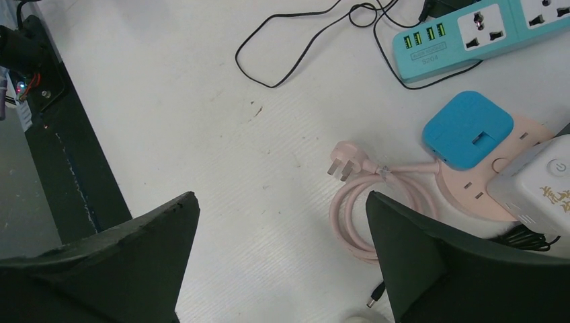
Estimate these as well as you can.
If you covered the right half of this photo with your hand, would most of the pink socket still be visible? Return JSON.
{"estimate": "no"}
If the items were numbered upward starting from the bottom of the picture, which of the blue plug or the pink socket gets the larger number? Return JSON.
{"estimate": "the blue plug"}
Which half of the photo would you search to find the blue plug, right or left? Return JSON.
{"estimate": "right"}
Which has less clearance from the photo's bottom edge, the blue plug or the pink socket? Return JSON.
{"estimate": "the pink socket"}
